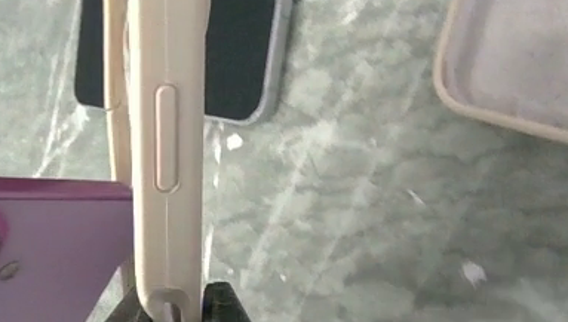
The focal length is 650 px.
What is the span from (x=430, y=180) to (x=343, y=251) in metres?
0.042

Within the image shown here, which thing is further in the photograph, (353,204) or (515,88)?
(353,204)

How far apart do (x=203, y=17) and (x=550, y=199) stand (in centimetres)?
12.5

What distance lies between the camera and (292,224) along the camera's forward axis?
24.7 cm

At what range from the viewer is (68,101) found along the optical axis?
1.170 ft

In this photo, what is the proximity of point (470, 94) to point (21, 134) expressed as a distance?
0.294 metres

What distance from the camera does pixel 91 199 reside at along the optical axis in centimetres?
16.3

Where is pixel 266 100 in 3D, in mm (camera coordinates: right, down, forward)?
(-8, -23, 250)

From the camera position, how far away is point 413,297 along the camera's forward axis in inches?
8.32

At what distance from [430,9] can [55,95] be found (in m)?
0.235

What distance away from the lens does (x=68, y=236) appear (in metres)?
0.165

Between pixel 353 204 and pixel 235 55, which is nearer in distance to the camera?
pixel 353 204

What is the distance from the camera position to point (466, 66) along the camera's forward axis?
202 mm

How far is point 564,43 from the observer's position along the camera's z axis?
18.5 centimetres

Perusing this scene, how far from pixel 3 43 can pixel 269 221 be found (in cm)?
26.1

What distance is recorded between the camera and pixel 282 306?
0.813 ft

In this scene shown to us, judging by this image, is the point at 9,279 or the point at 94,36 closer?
the point at 9,279

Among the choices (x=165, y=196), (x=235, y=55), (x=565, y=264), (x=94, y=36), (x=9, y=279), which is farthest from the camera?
(x=94, y=36)

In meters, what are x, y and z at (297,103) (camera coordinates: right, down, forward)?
(0.004, -0.022, 0.249)

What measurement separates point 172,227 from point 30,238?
0.210 feet

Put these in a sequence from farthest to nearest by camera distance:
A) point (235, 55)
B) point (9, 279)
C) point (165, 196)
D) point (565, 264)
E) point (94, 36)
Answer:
point (94, 36)
point (235, 55)
point (565, 264)
point (9, 279)
point (165, 196)

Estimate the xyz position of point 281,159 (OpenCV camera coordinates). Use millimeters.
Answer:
(-2, 0, 253)

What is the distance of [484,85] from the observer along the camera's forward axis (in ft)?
0.650
